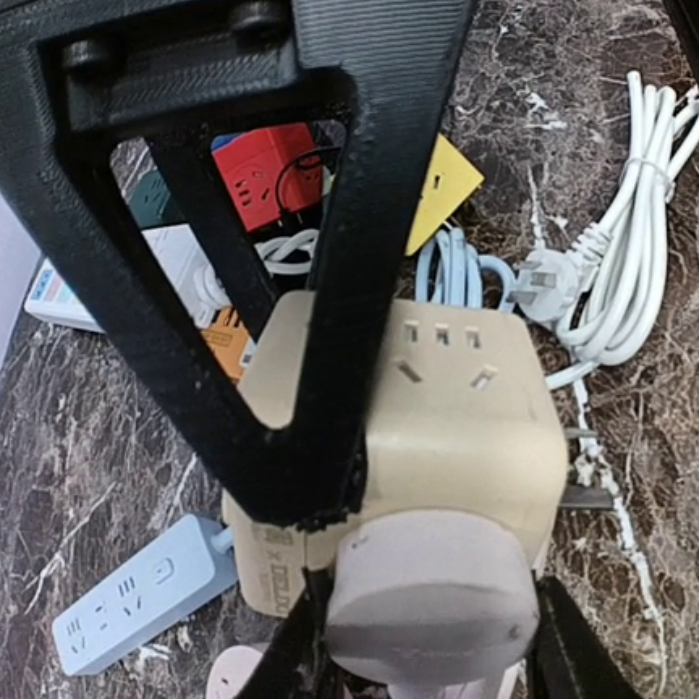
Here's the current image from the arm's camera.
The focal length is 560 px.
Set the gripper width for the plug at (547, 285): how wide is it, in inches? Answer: 1.2 in
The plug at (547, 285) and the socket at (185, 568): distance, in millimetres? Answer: 248 mm
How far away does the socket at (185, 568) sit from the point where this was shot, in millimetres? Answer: 268 mm
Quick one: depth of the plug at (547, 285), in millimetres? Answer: 257 mm
